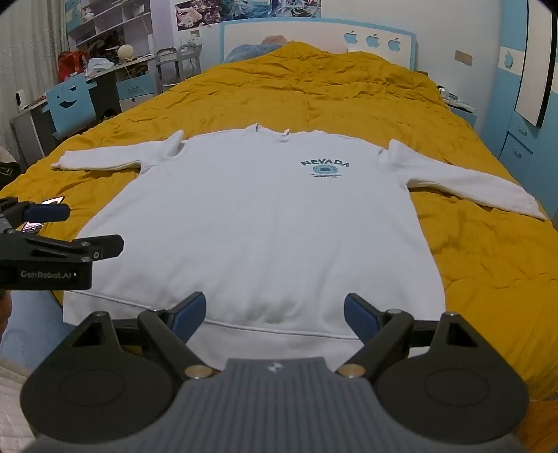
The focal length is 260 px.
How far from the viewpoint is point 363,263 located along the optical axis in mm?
271

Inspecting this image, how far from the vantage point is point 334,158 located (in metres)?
0.52

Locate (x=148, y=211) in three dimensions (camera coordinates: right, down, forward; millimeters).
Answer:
(-191, -38, 358)

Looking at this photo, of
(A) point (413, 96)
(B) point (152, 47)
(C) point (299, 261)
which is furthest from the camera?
(B) point (152, 47)

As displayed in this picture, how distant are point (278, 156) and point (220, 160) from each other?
121mm

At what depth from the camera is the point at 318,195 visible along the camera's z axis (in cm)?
40.2

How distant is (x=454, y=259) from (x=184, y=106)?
103.0 cm

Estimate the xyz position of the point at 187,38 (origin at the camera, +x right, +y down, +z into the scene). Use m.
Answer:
(-0.788, -1.776, 1.726)

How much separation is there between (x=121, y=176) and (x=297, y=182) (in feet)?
1.24

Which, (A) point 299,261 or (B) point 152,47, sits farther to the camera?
(B) point 152,47

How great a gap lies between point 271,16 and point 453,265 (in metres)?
2.16

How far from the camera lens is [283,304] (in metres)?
0.24

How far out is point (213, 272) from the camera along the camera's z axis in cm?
26.8

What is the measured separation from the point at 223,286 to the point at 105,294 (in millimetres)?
146

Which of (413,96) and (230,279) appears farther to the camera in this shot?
(413,96)

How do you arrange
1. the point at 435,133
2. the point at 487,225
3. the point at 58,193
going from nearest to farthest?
the point at 487,225 → the point at 58,193 → the point at 435,133

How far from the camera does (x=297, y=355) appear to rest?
0.706 feet

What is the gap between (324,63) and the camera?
4.228 ft

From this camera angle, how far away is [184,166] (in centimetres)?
49.7

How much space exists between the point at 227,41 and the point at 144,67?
2.388 ft

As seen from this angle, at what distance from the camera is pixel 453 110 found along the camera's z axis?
126.3cm

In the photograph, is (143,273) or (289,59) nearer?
(143,273)

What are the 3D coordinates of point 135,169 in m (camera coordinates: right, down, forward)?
(-0.306, -0.146, 0.497)
